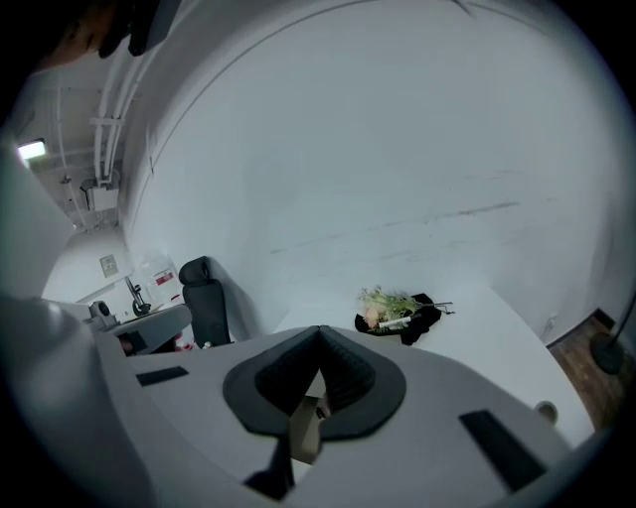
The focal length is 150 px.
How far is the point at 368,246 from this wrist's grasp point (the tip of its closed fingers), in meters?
0.468

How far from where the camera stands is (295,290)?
69.6cm

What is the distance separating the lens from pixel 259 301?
0.806m

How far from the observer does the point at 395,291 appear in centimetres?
54.1

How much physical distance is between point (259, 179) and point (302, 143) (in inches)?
9.29

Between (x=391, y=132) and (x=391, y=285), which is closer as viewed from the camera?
(x=391, y=132)

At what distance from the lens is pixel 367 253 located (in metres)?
0.539

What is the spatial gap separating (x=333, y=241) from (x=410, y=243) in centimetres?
28.1

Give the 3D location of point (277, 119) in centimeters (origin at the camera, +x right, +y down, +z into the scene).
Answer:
(-17.0, -54.2, 48.3)

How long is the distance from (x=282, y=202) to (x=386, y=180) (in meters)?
0.397

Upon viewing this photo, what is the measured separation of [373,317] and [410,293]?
20.5 cm

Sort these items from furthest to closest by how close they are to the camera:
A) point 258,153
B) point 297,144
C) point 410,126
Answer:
point 258,153, point 297,144, point 410,126

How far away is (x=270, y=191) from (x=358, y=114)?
445mm

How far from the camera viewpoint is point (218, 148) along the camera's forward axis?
1.987 ft

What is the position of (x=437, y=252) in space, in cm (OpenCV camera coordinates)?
(41.8, 0.2, 45.1)

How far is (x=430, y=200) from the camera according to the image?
0.415 m

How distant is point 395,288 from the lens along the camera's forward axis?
0.539m

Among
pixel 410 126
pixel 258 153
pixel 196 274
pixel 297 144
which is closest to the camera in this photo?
pixel 410 126

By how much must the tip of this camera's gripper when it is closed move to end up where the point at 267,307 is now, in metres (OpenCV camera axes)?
(-0.286, 0.261, 0.694)

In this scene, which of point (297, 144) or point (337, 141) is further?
point (297, 144)

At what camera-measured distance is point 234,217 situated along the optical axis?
0.690m

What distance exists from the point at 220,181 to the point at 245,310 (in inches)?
30.80

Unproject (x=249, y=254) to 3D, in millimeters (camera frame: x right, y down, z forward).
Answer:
(-354, 13, 724)

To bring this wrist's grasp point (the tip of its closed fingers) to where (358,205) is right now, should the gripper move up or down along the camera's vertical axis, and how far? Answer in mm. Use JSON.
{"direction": "up", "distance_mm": 214}

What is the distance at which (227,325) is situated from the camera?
2.492 feet

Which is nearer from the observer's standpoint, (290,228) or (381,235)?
(381,235)

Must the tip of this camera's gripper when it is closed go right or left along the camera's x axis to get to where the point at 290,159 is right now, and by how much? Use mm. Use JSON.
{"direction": "left", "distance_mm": 104}
